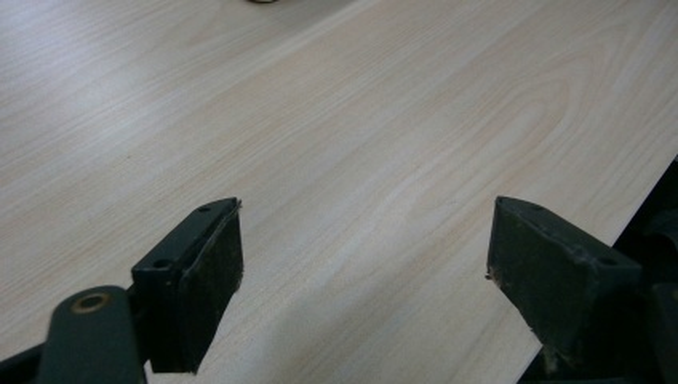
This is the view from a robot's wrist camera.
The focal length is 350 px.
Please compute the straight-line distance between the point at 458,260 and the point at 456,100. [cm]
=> approx. 9.2 cm
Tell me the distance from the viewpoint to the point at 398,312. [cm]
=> approx. 12.8 cm
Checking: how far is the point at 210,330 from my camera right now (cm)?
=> approx. 7.7 cm
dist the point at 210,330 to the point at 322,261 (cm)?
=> approx. 6.6 cm
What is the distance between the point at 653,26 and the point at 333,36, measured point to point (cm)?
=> approx. 20.4 cm
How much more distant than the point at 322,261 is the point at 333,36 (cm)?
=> approx. 8.0 cm
